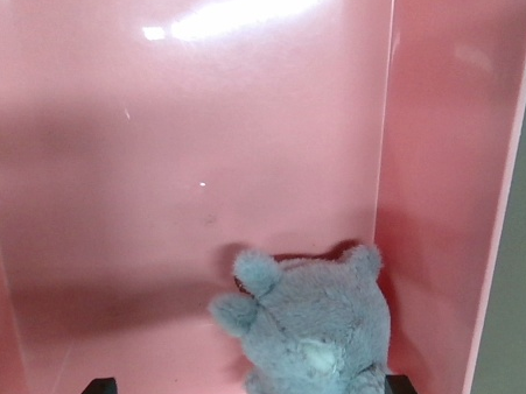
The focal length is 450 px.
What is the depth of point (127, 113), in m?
0.232
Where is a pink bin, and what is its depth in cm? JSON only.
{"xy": [134, 110], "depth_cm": 23.2}
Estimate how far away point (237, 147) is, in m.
0.250
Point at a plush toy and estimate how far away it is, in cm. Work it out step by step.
Pixel: (310, 319)
Edges: (239, 338), (388, 338)
Size in pixels = 388 - 239 = 149 px
True size ~ 8.2 cm
Distance from the camera = focal length * true size / size in pixels = 450 * 8.2 / 149 = 24.8 cm
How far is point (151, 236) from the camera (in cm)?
25.6
